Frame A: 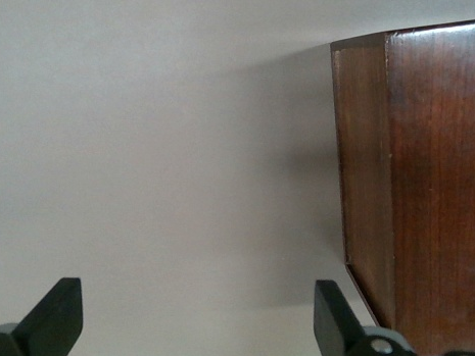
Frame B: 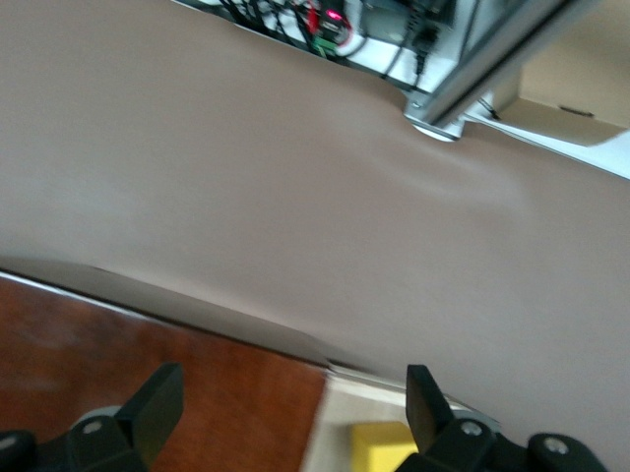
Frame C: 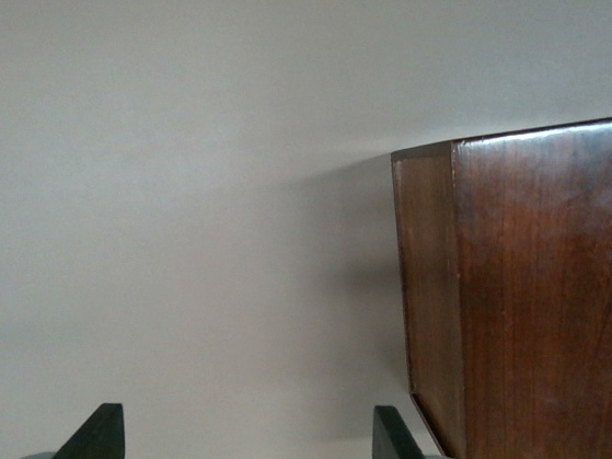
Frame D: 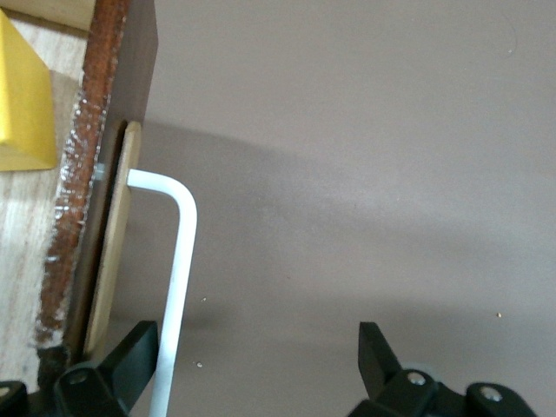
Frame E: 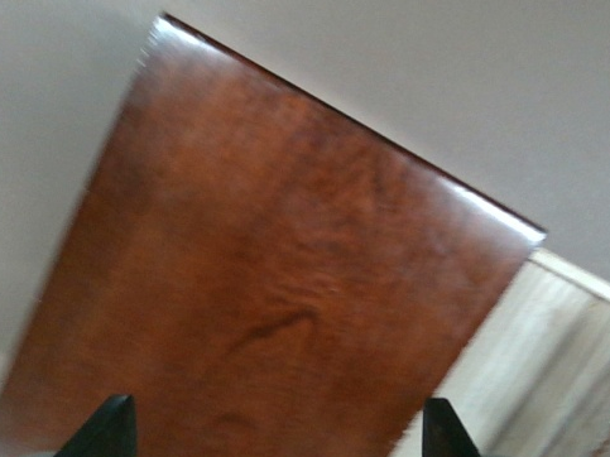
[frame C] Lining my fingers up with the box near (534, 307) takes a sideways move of 23.5 cm to the right.
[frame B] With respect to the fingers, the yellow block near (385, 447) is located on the right.
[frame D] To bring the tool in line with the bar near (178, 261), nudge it left.
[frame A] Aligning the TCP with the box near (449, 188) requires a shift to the right.
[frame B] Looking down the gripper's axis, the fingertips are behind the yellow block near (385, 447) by 21.8 cm.
